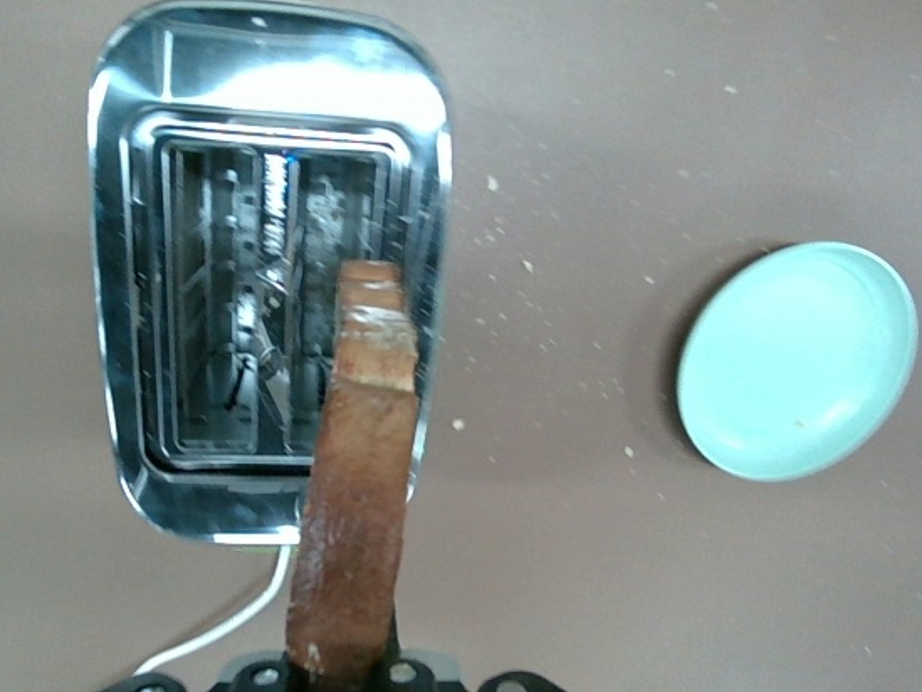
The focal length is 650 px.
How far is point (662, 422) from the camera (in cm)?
53.9
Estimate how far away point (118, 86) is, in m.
0.25
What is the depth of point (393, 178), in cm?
27.5
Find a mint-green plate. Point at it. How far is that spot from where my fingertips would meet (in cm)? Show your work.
Where the fingertips would meet: pixel (349, 622), depth ~ 16.4 cm
Mint-green plate: pixel (796, 361), depth ~ 52.9 cm
Forward = object depth - fingertip depth = 52.9 - 16.4 = 36.5 cm
Right of the fingertips ~ 34.3 cm
Down from the fingertips ~ -7.4 cm
Distance = sqrt(forward**2 + right**2 + down**2) = sqrt(36.5**2 + 34.3**2 + (-7.4)**2) = 50.6 cm
